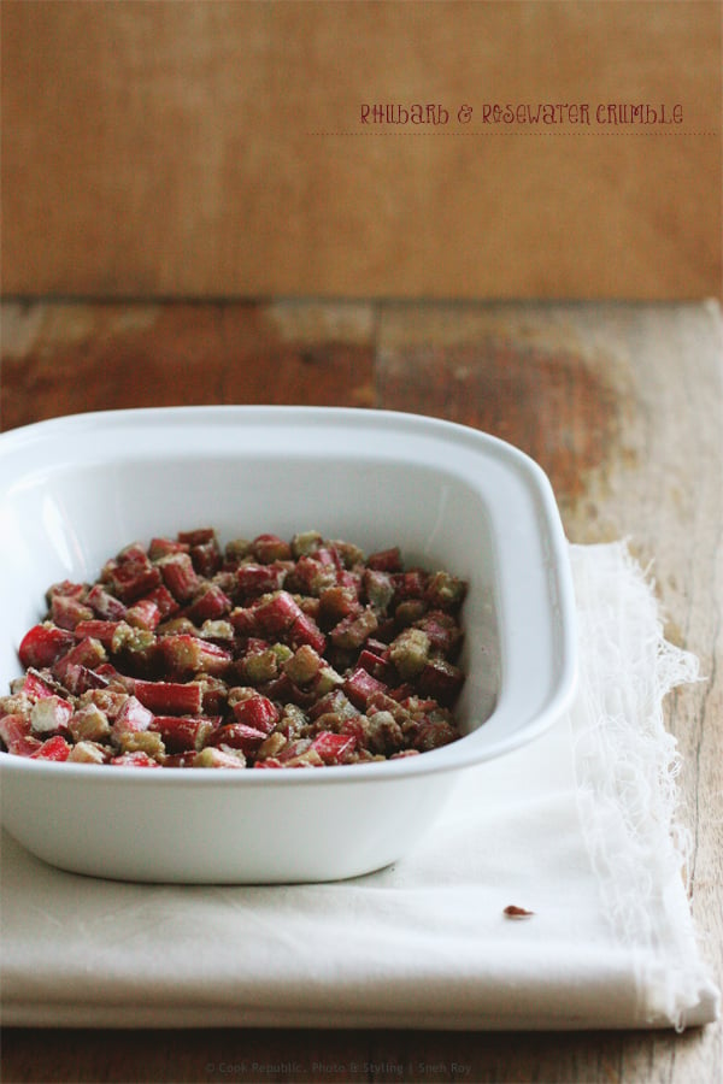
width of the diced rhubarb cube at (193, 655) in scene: 1.2 cm
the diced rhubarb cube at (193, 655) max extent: 2.4 cm
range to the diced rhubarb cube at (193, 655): 70.2 cm
